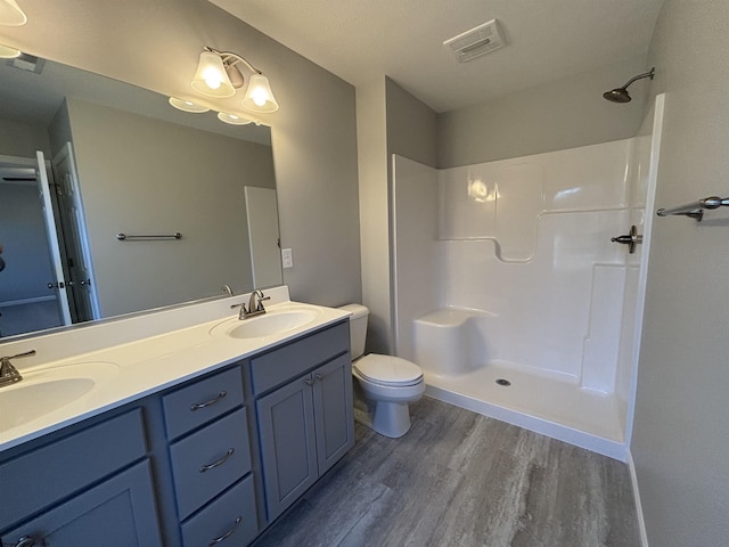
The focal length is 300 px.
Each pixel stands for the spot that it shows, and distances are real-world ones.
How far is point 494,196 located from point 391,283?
1166mm

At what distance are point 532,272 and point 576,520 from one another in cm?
160

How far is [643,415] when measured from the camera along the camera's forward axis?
1.39 metres

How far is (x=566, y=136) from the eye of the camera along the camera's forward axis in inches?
87.1

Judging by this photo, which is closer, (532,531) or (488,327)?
(532,531)

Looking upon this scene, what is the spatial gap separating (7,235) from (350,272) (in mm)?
1677

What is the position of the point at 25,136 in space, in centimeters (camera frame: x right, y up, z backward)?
(-112, 46, -101)

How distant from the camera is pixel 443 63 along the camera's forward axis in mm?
1920

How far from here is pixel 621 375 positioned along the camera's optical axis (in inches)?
77.0

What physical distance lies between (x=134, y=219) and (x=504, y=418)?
2.34 m

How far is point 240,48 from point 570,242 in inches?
95.9

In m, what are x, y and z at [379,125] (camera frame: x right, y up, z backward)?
(0.11, 1.04, -2.13)

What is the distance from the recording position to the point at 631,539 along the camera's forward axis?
1242 millimetres

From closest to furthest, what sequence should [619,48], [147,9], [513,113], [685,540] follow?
[685,540]
[147,9]
[619,48]
[513,113]

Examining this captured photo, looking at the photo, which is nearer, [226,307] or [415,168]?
[226,307]

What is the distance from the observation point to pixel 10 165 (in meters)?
0.98

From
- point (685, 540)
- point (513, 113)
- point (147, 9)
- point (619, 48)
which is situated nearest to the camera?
point (685, 540)

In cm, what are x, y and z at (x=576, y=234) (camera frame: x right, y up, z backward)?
(155, 29, -221)

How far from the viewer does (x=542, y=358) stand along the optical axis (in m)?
2.45

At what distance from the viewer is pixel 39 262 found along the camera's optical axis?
3.45ft

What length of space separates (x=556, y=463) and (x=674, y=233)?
1.31 m

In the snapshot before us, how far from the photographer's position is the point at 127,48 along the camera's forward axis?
120cm

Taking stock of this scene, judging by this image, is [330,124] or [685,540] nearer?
[685,540]
